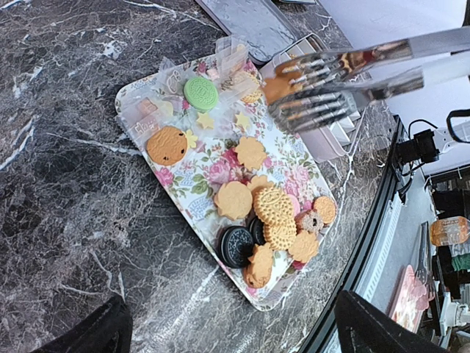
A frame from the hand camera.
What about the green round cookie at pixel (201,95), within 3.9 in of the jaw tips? no
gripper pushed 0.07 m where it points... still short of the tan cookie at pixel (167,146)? yes
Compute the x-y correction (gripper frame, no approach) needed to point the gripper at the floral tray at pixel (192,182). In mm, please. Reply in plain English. The sideways and vertical offset from the gripper's axis to the floral tray at pixel (192,182) is 42 mm left and 24 mm down.
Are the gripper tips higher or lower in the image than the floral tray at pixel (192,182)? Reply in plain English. In the image, the gripper tips appear lower than the floral tray at pixel (192,182).
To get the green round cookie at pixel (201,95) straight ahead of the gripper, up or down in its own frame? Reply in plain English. To aim directly at the green round cookie at pixel (201,95), the end effector must shift, in its own frame, up.
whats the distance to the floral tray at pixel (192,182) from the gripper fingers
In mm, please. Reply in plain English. The floral tray at pixel (192,182) is located 182 mm from the end effector's fingertips.
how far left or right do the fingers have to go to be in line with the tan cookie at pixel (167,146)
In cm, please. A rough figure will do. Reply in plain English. In the left-right direction, the tan cookie at pixel (167,146) is displaced from the claw by 7 cm left.
